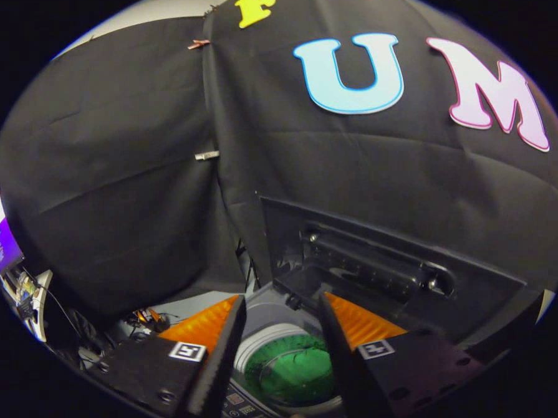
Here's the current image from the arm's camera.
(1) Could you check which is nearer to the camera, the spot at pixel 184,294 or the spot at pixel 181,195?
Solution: The spot at pixel 181,195 is the nearer one.
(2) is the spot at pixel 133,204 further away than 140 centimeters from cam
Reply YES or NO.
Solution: NO
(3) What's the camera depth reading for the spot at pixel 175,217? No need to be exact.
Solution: Maybe 83 centimeters.
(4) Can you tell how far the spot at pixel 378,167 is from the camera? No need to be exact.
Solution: Roughly 49 centimeters from the viewpoint.
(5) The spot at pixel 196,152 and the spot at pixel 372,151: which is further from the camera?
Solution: It would be the spot at pixel 196,152.
